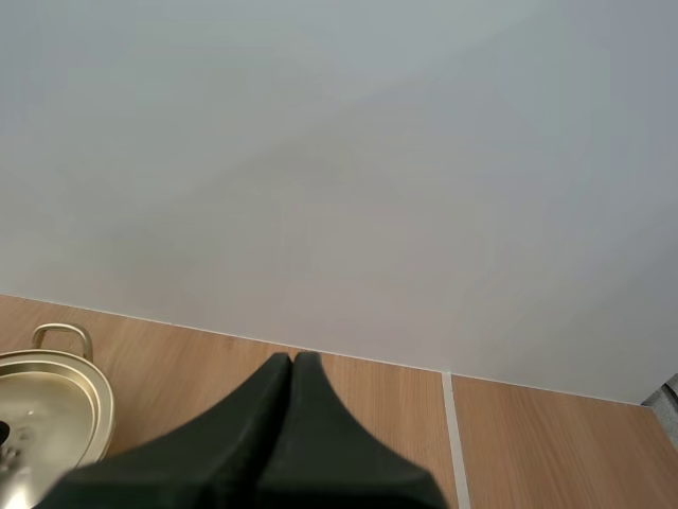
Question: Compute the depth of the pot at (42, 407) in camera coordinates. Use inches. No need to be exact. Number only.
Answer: 13

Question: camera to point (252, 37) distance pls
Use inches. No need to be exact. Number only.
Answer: 12

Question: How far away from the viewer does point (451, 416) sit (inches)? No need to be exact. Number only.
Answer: 19

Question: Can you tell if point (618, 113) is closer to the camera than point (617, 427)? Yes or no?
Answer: yes

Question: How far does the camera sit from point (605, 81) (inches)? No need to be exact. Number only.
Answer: 11

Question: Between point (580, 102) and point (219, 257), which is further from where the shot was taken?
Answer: point (219, 257)

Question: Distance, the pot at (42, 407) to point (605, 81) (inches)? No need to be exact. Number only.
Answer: 20

